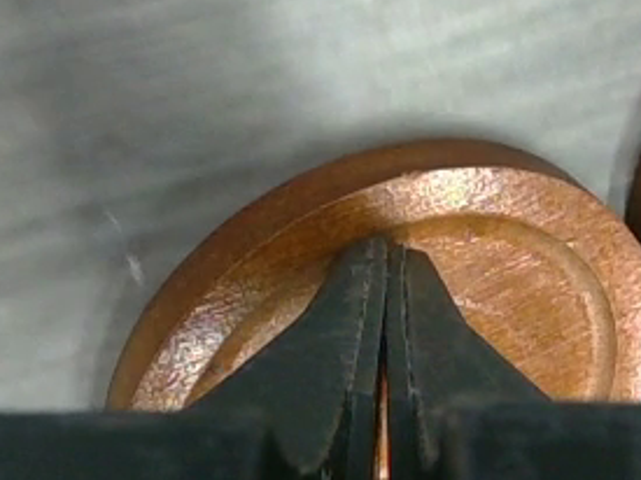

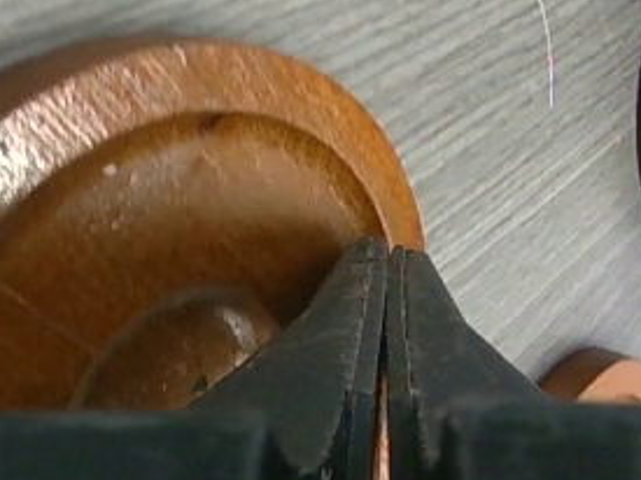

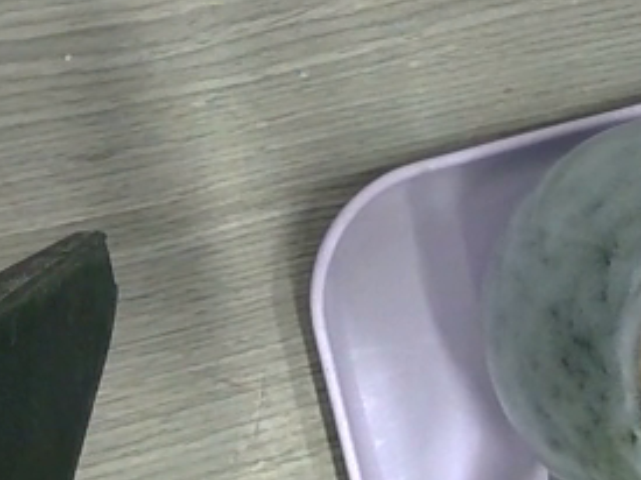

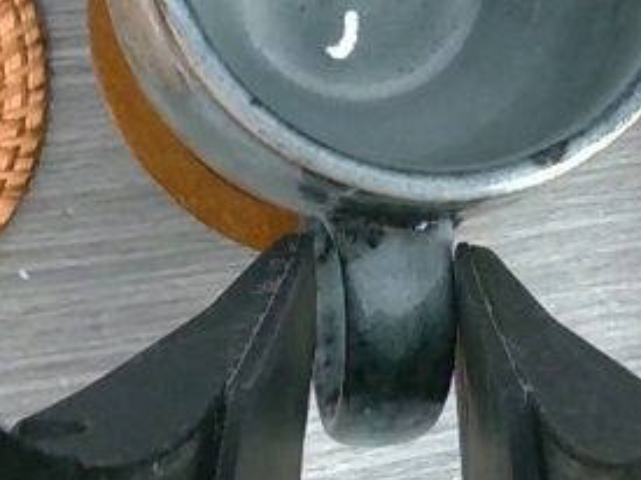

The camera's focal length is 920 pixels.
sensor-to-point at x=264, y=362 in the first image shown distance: 0.09 m
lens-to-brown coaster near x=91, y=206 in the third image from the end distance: 0.11 m
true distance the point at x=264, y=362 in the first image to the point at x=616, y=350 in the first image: 0.11 m
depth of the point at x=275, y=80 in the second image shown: 0.13 m
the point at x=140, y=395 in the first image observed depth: 0.15 m
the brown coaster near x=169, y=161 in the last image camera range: 0.20 m
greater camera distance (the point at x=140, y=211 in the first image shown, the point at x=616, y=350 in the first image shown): the point at x=616, y=350 in the first image shown
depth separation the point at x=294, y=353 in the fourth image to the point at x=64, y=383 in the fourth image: 0.10 m
